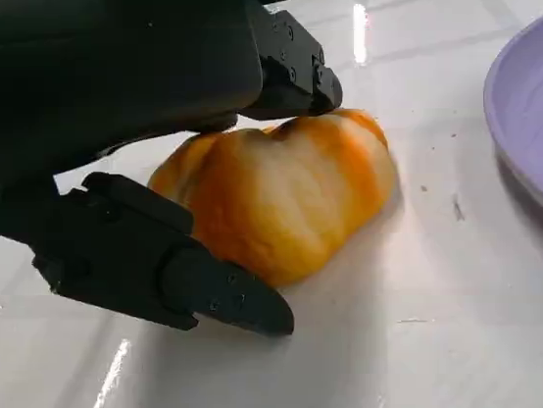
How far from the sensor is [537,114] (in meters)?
0.16

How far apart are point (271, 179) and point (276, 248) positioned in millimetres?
23

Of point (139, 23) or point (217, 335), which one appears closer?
point (139, 23)

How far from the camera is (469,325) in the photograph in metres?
0.12

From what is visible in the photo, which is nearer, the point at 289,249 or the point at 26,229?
the point at 26,229

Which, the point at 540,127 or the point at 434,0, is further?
the point at 434,0

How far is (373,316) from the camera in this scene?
130mm

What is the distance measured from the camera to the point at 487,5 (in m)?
0.27

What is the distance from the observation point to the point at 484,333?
0.12m

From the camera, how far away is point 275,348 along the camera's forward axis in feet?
0.43

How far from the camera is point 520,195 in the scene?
14.7cm

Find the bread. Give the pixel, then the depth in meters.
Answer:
[277,202], 0.129 meters

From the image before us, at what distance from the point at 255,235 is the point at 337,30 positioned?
24.6 cm

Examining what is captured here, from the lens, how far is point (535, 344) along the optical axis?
11.0 centimetres

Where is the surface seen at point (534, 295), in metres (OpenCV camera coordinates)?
(0.082, 0.029, 0.119)

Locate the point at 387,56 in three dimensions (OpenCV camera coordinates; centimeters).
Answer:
(7.8, -9.9, 25.7)

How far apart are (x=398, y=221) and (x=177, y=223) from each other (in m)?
0.09

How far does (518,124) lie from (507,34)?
4.46 inches
